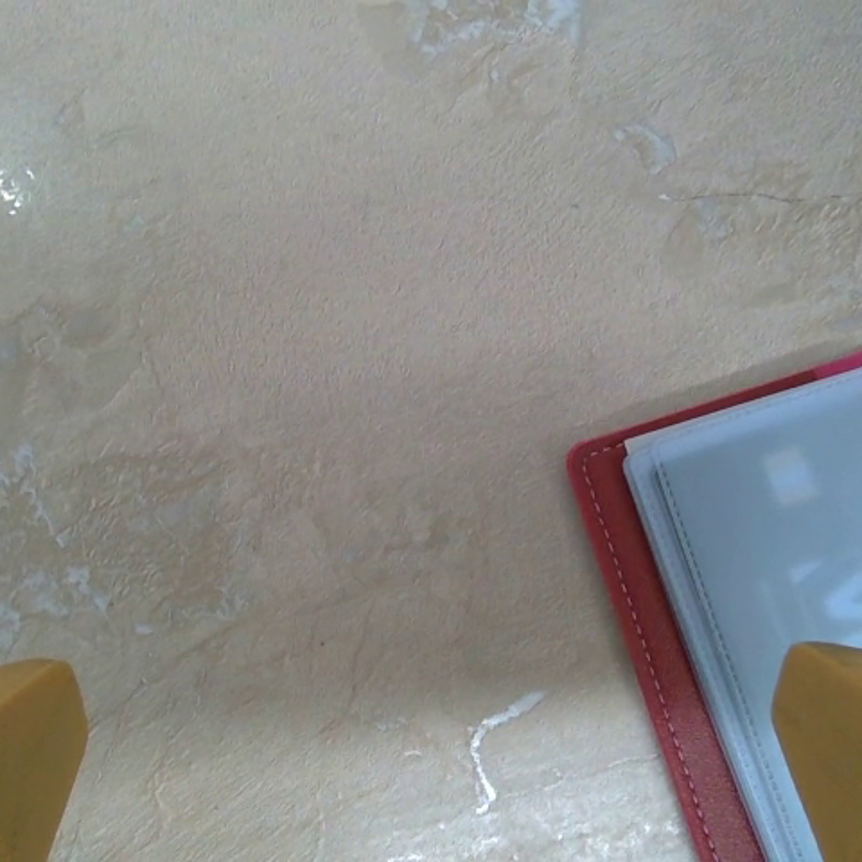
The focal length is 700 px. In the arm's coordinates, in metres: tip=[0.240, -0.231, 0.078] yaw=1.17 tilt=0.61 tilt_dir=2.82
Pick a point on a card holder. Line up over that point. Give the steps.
Card holder: pixel (665, 595)
Spot straight below the gripper: (436, 621)
Error right in the picture ≈ 0.048 m
Error up in the picture ≈ 0.006 m
Picture right, in the arm's axes = (cos(yaw), sin(yaw)) = (cos(1.17), sin(1.17)) = (0.390, 0.921)
Picture up, in the arm's axes = (-sin(yaw), cos(yaw)) = (-0.921, 0.390)
Move = error right × picture right + error up × picture up = 0.048 × (0.390, 0.921) + 0.006 × (-0.921, 0.390) = (0.013, 0.047) m
Goal = tip + move = (0.240, -0.231) + (0.013, 0.047) = (0.253, -0.184) m
Distance to move = √(0.013² + 0.047²) = 0.049 m
Already lined up (within 0.02 m)? 0.049 ≥ 0.02, so no
